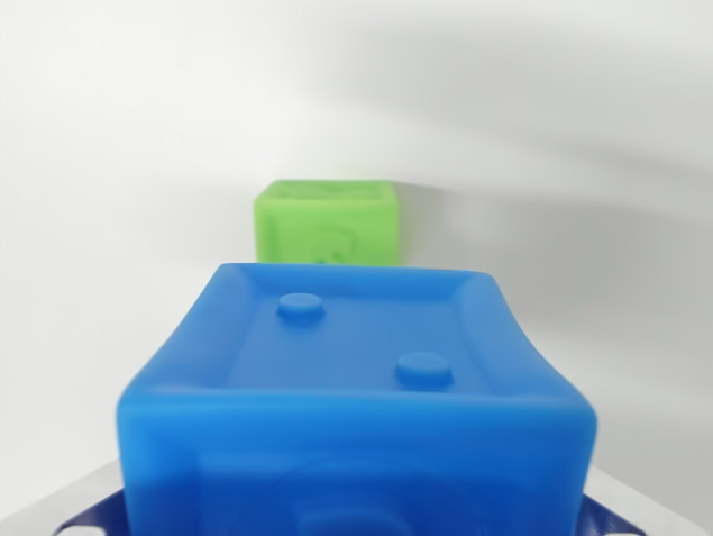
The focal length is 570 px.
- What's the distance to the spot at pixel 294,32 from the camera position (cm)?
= 24.3
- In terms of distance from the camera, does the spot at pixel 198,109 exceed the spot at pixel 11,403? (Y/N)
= N
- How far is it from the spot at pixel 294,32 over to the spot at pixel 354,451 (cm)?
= 21.4
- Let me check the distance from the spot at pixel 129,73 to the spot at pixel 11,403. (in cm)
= 17.9
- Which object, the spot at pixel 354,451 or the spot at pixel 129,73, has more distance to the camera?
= spot at pixel 129,73
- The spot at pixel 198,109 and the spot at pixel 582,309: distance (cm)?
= 20.2
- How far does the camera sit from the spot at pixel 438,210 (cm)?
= 26.3
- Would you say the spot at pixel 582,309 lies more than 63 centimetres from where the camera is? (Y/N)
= N
